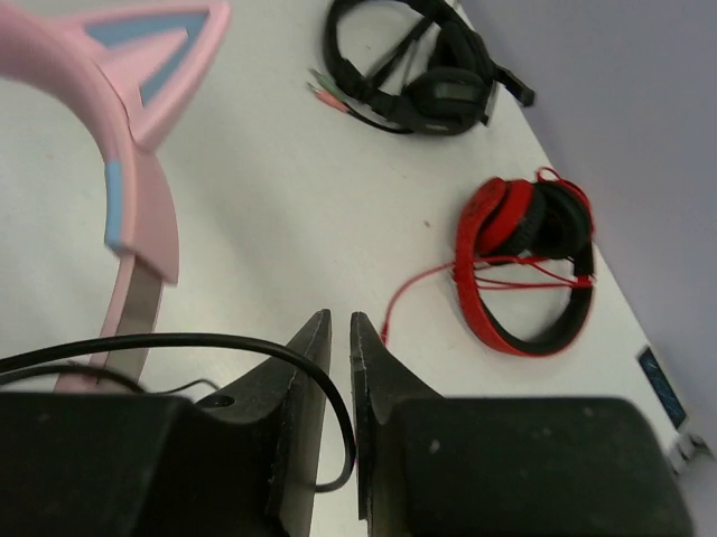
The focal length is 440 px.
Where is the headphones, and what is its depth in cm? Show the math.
Pixel: (511, 218)
Opposite edges: (524, 180), (524, 356)
Size in pixels = 356 - 180 = 176 px
Real size: about 17.0 cm
Depth = focal length * real size / size in pixels = 440 * 17.0 / 176 = 42.5 cm
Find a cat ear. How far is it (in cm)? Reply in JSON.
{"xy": [155, 50], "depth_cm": 11.8}
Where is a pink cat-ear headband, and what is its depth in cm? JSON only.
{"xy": [126, 67], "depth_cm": 11.4}
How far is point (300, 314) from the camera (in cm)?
38.5
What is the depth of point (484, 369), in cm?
44.8
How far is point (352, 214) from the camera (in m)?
0.426
